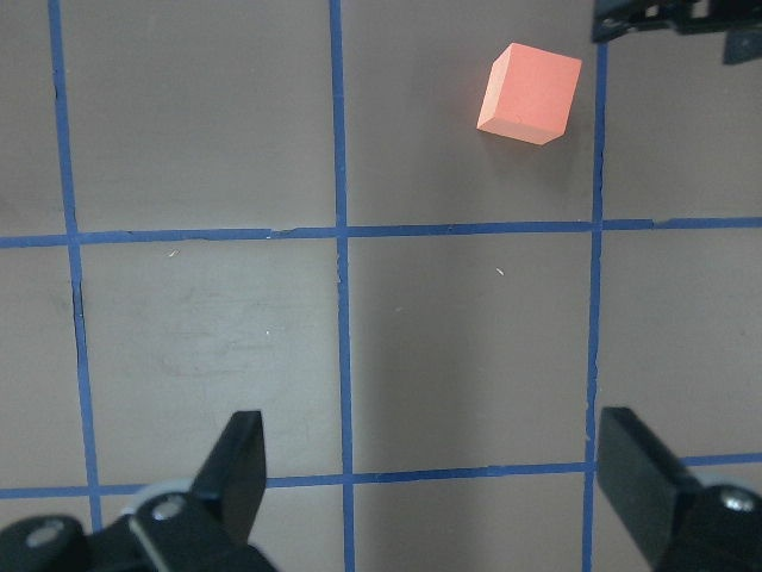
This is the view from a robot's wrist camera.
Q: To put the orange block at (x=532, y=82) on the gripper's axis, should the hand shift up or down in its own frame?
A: up
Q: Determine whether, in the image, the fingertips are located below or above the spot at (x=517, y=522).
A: above
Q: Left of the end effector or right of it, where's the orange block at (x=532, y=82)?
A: right
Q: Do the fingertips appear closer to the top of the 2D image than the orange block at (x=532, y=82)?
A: no
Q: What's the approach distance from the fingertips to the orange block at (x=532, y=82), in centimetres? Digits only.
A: 32
